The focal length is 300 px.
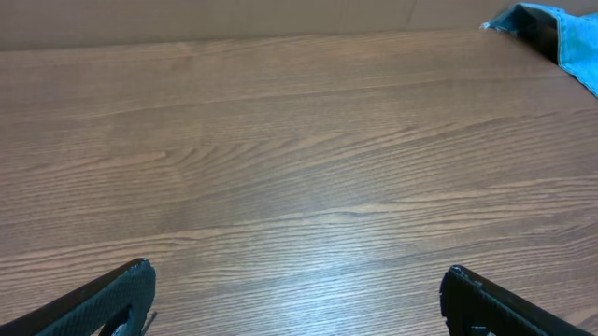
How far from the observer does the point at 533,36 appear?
24.57 inches

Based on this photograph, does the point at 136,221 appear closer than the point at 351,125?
Yes

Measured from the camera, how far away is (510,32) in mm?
644

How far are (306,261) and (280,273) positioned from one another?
0.103 ft

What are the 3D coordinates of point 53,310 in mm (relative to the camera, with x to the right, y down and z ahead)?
(-50, 29, 61)

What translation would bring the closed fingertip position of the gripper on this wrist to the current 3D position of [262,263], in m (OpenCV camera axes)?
(-0.041, 0.072, 0.244)

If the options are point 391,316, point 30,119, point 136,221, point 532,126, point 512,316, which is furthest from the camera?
point 532,126

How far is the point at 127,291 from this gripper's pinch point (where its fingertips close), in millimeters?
48

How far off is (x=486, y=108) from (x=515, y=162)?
4.35 inches

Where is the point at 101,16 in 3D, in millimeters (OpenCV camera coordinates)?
(-327, -252, 495)

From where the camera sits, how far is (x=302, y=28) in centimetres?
57.6

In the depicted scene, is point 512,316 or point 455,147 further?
point 455,147

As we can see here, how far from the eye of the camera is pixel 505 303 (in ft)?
0.22

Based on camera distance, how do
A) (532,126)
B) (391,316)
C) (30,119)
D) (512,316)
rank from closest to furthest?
1. (512,316)
2. (391,316)
3. (30,119)
4. (532,126)

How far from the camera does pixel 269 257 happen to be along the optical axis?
34.4 centimetres

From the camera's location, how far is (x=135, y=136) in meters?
0.42

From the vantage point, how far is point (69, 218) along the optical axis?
352 millimetres

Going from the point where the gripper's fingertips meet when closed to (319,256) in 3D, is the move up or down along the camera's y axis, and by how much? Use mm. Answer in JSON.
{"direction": "down", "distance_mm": 67}

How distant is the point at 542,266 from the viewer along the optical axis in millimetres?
359

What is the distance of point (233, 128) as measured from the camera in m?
0.45

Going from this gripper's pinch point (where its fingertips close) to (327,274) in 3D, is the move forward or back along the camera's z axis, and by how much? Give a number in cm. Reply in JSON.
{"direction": "forward", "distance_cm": 24.2}

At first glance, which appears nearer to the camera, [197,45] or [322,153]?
[322,153]

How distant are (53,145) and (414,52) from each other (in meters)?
0.61

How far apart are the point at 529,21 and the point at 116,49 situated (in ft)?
2.60

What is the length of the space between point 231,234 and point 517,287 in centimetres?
33.4

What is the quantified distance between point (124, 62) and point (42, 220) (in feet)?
0.95

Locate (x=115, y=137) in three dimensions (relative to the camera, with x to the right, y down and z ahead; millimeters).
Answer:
(-258, -44, 421)
